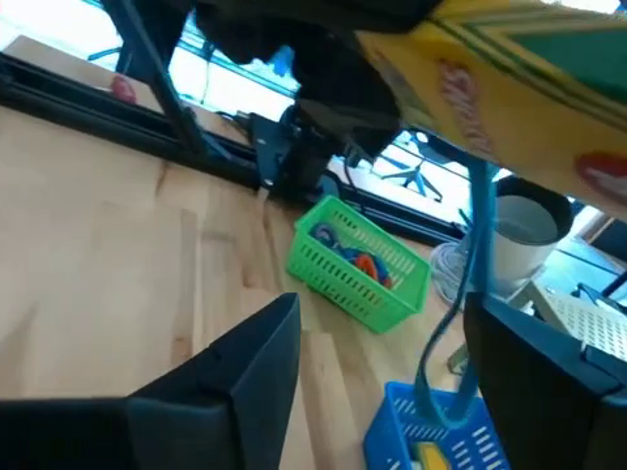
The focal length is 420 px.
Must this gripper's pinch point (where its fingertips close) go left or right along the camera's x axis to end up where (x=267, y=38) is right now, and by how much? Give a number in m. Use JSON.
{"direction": "left", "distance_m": 0.037}

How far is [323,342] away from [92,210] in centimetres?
23.8

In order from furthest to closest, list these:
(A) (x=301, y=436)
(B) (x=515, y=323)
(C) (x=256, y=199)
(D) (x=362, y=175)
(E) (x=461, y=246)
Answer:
(D) (x=362, y=175) → (E) (x=461, y=246) → (C) (x=256, y=199) → (A) (x=301, y=436) → (B) (x=515, y=323)

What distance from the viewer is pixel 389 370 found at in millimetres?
413

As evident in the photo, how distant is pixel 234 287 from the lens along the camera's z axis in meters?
0.400

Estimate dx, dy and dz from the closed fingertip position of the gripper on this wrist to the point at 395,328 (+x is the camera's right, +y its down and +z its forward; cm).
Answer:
(7.2, 8.7, 36.2)

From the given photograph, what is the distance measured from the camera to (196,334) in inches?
13.36

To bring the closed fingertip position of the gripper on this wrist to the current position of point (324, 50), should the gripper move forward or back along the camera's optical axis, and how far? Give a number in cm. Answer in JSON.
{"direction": "forward", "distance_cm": 4.6}

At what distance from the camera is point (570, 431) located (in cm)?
6.2

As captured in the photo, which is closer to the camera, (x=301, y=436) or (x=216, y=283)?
(x=301, y=436)

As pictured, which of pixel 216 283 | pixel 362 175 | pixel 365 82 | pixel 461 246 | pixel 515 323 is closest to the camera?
pixel 515 323

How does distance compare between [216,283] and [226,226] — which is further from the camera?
[226,226]

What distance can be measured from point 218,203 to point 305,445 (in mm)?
284

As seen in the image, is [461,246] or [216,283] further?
[461,246]

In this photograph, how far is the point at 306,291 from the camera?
1.458 feet

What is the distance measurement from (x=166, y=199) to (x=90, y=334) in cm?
18.7

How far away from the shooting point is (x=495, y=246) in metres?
0.504

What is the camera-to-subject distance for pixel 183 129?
1.621ft

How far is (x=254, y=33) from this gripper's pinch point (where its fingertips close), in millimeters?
113

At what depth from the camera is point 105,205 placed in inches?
15.82

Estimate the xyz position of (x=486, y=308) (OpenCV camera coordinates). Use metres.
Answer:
(0.038, 0.016, 0.090)

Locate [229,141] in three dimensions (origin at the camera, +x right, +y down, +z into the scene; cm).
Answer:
(-11.4, -12.9, 59.5)

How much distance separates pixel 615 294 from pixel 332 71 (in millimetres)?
4079

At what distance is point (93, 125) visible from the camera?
1.549ft

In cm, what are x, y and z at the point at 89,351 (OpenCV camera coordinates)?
(-14.6, 7.7, 29.1)

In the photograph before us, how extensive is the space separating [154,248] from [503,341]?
35.7 cm

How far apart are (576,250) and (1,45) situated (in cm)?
418.8
